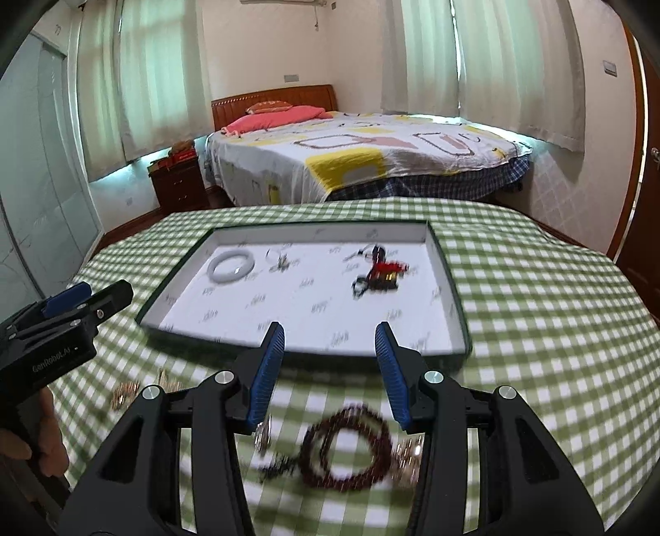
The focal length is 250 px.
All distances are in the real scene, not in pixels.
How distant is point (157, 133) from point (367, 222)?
7.901ft

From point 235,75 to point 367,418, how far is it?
2813mm

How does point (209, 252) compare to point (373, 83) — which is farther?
point (373, 83)

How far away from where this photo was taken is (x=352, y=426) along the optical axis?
16.0 cm

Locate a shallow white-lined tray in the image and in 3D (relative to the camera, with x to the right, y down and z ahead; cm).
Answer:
(419, 302), at (9.4, 3.9, 25.4)

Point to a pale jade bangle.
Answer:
[230,266]

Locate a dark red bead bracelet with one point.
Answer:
[349, 449]

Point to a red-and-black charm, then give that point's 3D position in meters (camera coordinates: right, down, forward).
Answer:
(381, 273), at (0.058, 0.009, 0.284)

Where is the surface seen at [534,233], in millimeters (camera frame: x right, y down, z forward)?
(404, -65, 381)

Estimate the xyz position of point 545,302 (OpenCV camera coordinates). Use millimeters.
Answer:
(263, 45, 225)

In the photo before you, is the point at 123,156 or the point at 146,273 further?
the point at 123,156

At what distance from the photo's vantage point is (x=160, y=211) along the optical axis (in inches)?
81.27

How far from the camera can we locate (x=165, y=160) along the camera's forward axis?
166.8 centimetres

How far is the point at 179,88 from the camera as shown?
1.594 m

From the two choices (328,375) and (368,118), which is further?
(368,118)

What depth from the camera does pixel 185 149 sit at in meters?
1.763

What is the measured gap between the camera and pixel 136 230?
1.877 metres

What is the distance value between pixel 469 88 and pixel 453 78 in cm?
16.3

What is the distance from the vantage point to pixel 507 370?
0.173 m

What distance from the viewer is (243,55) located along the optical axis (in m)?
1.791

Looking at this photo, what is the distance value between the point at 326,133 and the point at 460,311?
92.8 cm
